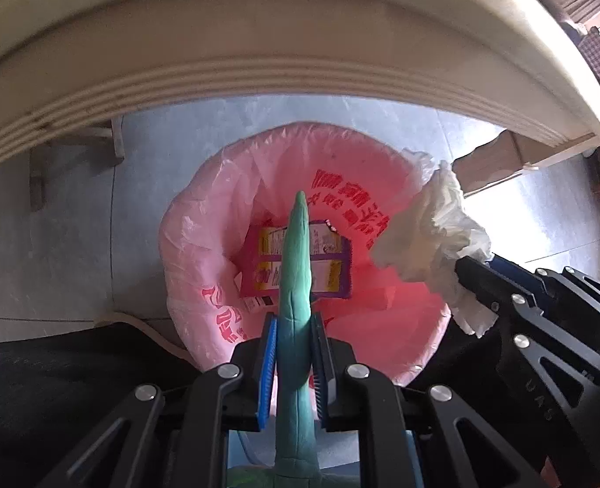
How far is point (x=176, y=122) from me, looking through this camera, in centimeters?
47.1 cm

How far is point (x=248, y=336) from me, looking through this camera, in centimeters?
29.7 cm

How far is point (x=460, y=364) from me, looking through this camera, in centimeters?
25.7 cm

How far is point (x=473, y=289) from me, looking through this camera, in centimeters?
11.9 cm

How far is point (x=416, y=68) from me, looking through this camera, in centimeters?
11.7 cm

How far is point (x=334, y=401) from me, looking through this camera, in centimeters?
6.6 cm

